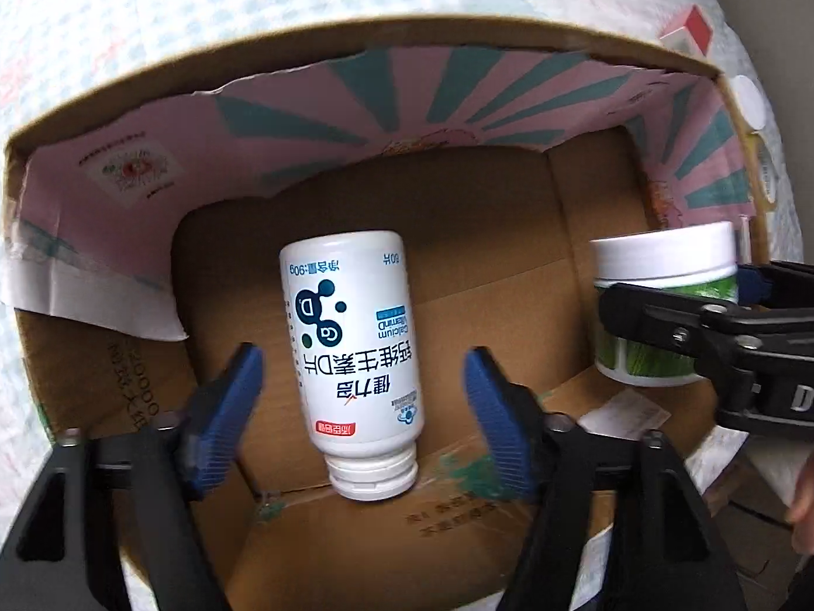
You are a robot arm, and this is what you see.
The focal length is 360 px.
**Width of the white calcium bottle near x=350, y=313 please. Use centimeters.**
approx. 4.4cm

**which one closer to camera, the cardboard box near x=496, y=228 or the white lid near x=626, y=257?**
the white lid

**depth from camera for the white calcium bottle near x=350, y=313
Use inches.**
approx. 4.7in

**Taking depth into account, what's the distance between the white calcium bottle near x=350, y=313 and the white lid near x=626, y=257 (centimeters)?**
approx. 11.0cm

